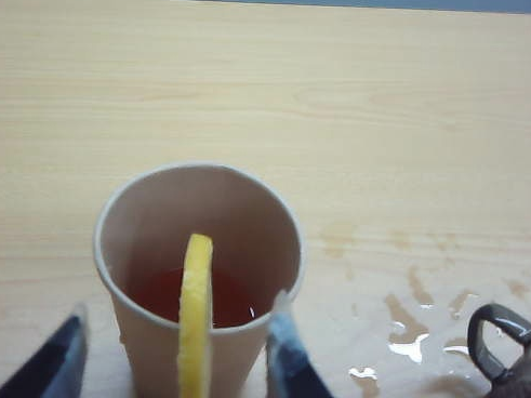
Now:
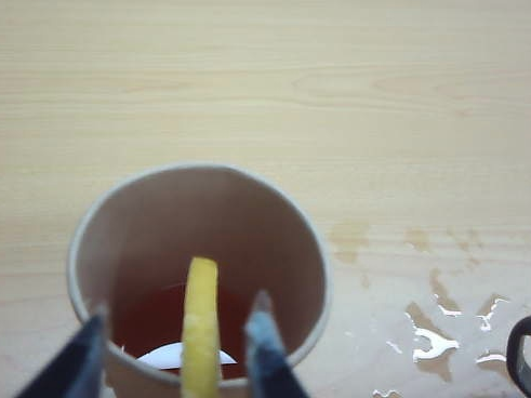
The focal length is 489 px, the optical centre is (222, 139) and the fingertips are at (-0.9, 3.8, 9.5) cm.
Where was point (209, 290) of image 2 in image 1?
[203, 256]
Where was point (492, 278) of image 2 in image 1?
[465, 276]
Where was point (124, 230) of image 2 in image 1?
[139, 218]
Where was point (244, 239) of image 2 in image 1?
[240, 229]
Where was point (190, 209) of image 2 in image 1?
[194, 202]
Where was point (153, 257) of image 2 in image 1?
[161, 243]
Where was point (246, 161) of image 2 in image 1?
[247, 165]
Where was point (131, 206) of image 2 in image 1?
[144, 197]
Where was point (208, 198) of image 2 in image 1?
[209, 193]
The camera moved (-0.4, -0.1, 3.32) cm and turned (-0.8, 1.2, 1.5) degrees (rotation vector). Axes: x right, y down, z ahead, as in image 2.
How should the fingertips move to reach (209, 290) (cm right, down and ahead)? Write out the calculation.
Match in image 1: (203, 256)
Lens distortion: small
Corrected for the turn = (203, 256) rotated by (0.8, -1.2, -1.5) degrees = (196, 250)
Parallax in y = 250 − 290 = -40 px
Pixels from centre = 250 − 139 = 111 px
Depth = (focal length × move down − pixels from centre × move ahead) ÷ parallax = (489 × (-0.1) − 111 × 3.32) ÷ (-40) = (-48.9 − 368.52) ÷ (-40) = -417.42 ÷ (-40) = 10.4 cm
Right of the camera = (x − centre x) × depth ÷ focal length = (209 − 222) × 10.4 ÷ 489 = -0.3 cm
Down from the camera = (y − centre y) × depth ÷ focal length = (290 − 139) × 10.4 ÷ 489 = 3.2 cm
From the fingertips = (right, down, depth) − fingertips = (-0.3, 3.2, 10.4) − (-0.9, 3.8, 9.5) = (0.6, -0.6, 0.9) cm
If I closed now, would that point be between the fingertips? maybe
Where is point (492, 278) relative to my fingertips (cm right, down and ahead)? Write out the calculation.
Match in image 1: (465, 276)
Lens distortion: small
Corrected for the turn = (465, 276) rotated by (0.8, -1.2, -1.5) degrees = (455, 261)
Parallax in x = 455 − 492 = -37 px
Pixels from centre = 455 − 222 = 233 px
Depth = (focal length × move right − pixels from centre × move ahead) ÷ parallax = (489 × (-0.4) − 233 × 3.32) ÷ (-37) = (-195.6 − 773.56) ÷ (-37) = -969.16 ÷ (-37) = 26.2 cm
Right of the camera ≈ 14.3 cm
Down from the camera ≈ 7.4 cm
From the fingertips = (right, down, depth) − fingertips = (14.3, 7.4, 26.2) − (-0.9, 3.8, 9.5) = (15.2, 3.6, 16.7) cm
If I closed now, would that point be between the fingertips? no
